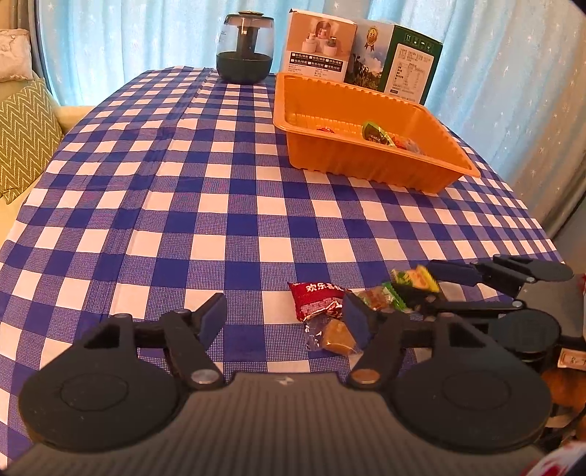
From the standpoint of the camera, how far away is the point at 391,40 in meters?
0.381

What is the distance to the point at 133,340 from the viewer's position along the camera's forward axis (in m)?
0.071

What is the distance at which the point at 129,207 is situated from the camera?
0.234 metres

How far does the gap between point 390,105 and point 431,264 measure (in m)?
0.314

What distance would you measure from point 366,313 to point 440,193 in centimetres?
32.2

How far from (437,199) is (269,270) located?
262 millimetres

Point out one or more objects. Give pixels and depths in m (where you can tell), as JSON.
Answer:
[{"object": "red packet", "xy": [315, 297], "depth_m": 0.187}, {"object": "orange tray", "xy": [366, 166], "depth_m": 0.303}, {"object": "green-ended sweet", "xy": [377, 297], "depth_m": 0.195}, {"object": "brown caramel", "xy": [337, 334], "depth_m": 0.171}, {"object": "dark glass jar", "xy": [245, 47]}, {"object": "yellow candy", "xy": [416, 278], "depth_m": 0.215}]

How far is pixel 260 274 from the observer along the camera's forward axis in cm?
21.1

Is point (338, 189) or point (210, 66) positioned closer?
point (338, 189)

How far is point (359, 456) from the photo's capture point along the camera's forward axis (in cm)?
3.6

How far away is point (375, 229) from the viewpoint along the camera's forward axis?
26.8cm

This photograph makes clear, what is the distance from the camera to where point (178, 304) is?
17.9cm

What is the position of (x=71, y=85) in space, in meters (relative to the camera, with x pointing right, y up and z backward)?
(-0.956, 0.657, -0.803)

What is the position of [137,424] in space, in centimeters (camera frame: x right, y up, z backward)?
(-3.0, -3.9, -3.9)

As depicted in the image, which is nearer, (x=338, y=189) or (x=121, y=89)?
(x=338, y=189)

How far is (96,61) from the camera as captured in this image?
2.441 feet

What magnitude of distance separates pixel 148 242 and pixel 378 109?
0.408m

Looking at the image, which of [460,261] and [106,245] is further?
[460,261]
